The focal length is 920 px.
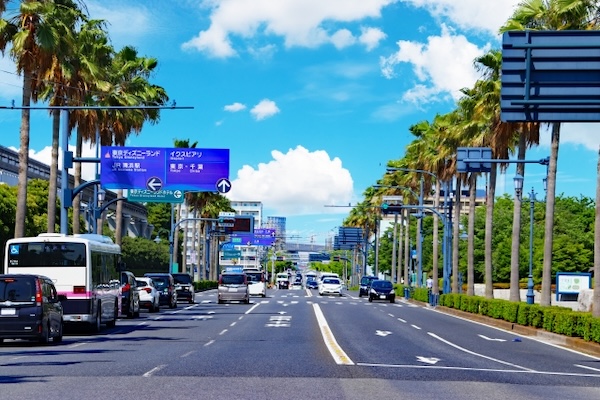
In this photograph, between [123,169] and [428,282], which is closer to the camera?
[123,169]

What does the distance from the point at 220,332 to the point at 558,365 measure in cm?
1180

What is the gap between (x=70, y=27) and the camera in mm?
36750

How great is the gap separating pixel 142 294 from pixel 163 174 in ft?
19.3

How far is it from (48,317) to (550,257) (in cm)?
2022

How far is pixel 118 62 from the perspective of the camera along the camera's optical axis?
161ft

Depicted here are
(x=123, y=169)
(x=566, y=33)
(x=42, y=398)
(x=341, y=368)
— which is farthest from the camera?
(x=123, y=169)

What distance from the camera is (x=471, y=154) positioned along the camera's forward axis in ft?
116

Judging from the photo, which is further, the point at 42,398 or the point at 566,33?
the point at 566,33

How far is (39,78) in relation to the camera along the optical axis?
36.8 meters

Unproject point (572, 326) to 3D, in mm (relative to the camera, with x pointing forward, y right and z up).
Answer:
(27422, 8111, -3765)

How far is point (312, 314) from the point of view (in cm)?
4178

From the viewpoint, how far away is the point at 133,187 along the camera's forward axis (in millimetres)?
41344

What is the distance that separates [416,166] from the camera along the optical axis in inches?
2948

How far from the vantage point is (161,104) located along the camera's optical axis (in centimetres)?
5138

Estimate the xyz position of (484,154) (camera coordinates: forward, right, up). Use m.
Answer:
(35.31, 7.07, 1.74)

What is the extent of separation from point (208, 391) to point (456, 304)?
3846cm

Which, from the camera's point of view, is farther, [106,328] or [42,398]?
[106,328]

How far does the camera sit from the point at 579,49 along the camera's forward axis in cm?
1925

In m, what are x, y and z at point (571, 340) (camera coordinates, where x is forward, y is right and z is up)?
(26.41, 7.78, -4.03)

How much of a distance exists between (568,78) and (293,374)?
886 centimetres

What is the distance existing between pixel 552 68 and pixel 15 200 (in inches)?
1644

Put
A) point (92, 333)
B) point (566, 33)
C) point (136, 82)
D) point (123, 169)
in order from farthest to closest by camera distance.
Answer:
point (136, 82) → point (123, 169) → point (92, 333) → point (566, 33)
